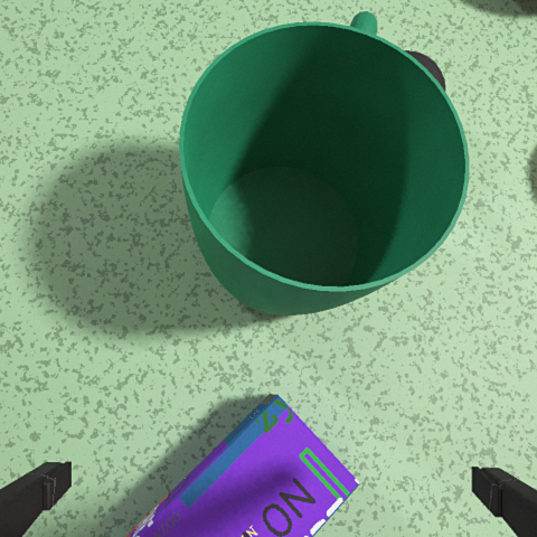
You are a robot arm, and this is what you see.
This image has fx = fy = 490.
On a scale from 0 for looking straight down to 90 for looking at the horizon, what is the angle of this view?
16 deg.
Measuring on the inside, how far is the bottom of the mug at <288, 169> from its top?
8.7 cm.
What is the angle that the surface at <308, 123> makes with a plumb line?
6 deg.
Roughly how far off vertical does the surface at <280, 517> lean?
90 deg.
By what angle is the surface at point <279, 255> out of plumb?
90 deg.
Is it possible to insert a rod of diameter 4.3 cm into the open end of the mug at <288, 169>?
Yes.
